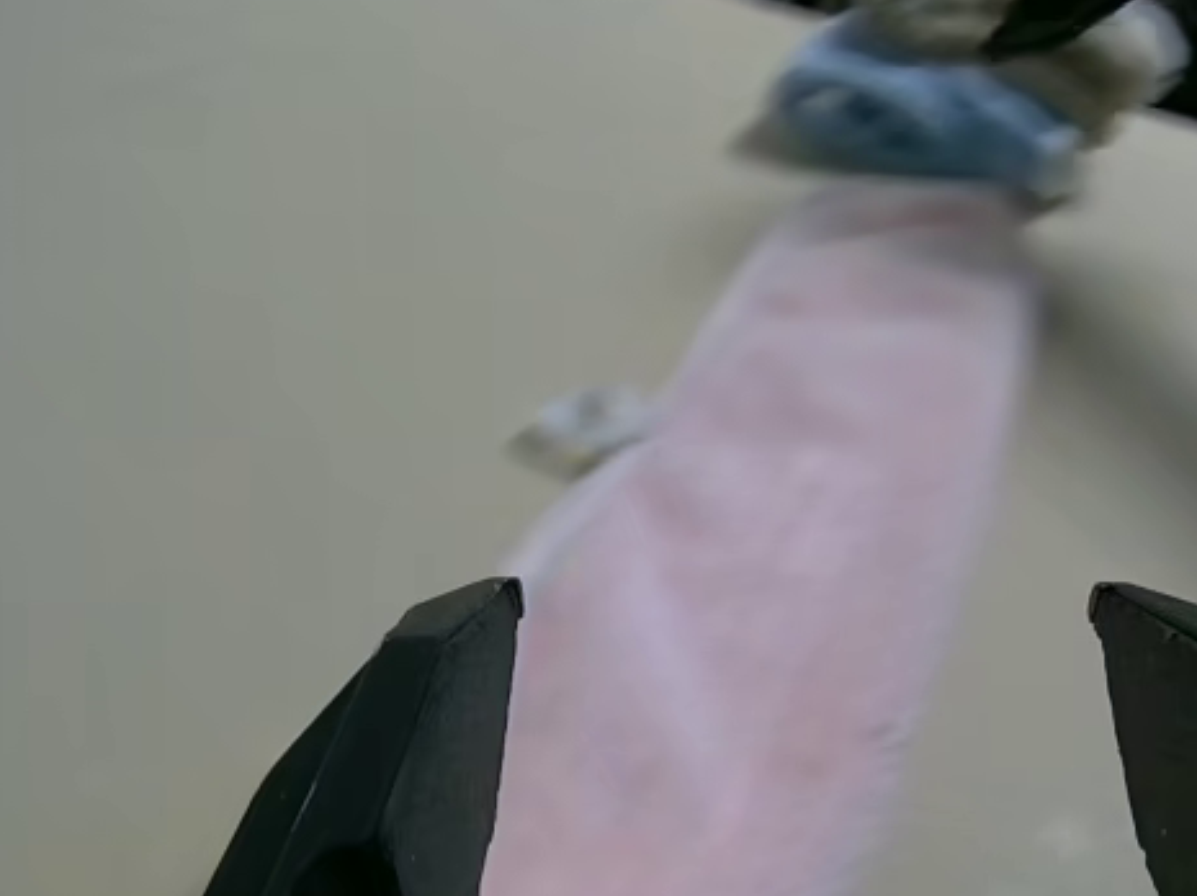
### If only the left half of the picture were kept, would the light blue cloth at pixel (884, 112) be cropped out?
Yes.

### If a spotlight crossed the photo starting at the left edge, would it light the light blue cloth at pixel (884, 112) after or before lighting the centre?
After.

